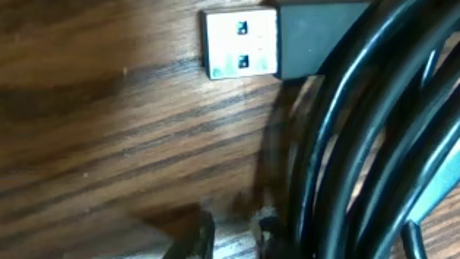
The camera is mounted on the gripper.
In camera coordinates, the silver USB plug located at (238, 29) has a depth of 8.6 cm.
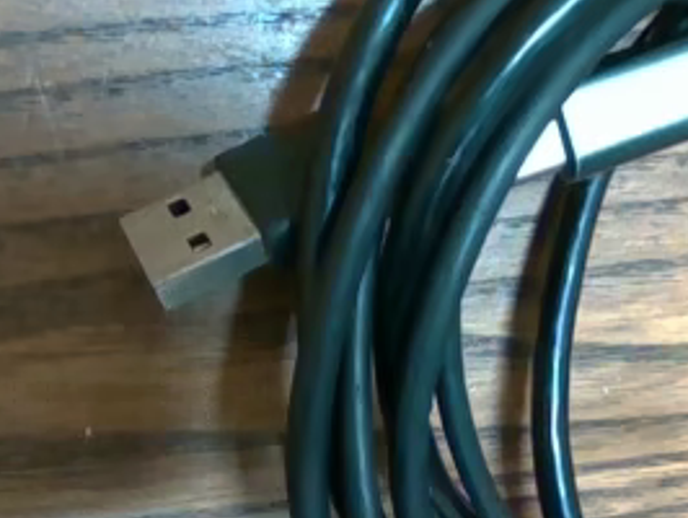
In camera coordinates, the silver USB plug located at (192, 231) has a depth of 8.9 cm.
